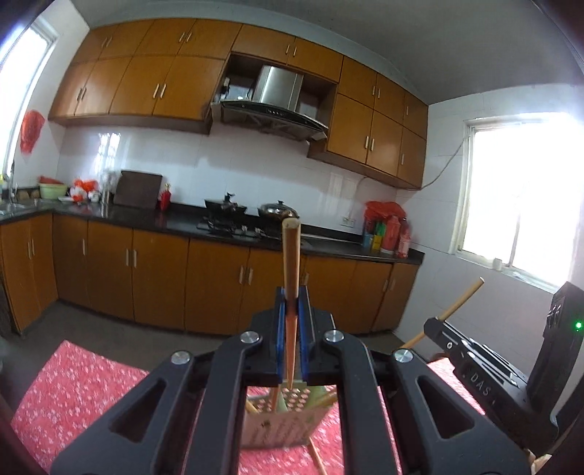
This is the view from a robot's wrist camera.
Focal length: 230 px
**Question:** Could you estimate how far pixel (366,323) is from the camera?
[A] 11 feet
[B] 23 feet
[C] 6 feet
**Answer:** C

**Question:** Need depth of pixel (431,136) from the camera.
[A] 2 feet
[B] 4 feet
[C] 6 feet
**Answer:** C

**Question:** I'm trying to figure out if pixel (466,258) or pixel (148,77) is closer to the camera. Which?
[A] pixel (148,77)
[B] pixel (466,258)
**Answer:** A

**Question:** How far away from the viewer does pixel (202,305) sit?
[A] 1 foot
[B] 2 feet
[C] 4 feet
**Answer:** C

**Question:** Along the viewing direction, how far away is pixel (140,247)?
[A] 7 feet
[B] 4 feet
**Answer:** B

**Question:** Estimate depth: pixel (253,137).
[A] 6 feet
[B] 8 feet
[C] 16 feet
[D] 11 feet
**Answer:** A

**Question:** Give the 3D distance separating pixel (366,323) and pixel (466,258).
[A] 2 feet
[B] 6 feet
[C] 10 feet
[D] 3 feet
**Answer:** D

